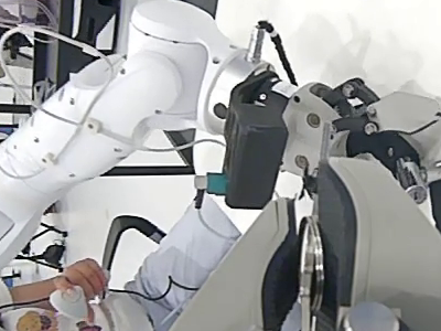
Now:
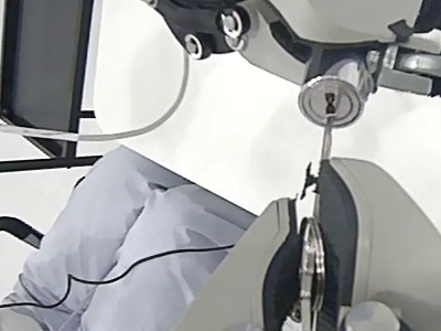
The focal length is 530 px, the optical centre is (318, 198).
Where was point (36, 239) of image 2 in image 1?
[159, 239]
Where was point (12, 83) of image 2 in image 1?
hidden
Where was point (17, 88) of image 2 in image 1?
hidden
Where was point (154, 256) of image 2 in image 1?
hidden
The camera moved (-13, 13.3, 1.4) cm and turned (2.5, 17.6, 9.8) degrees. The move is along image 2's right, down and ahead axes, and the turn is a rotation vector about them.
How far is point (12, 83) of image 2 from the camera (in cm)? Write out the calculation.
In image 1: hidden, so can't triangulate
Depth ≈ 130.0 cm
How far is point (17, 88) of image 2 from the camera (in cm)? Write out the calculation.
In image 1: hidden, so can't triangulate
Depth ≈ 129.8 cm
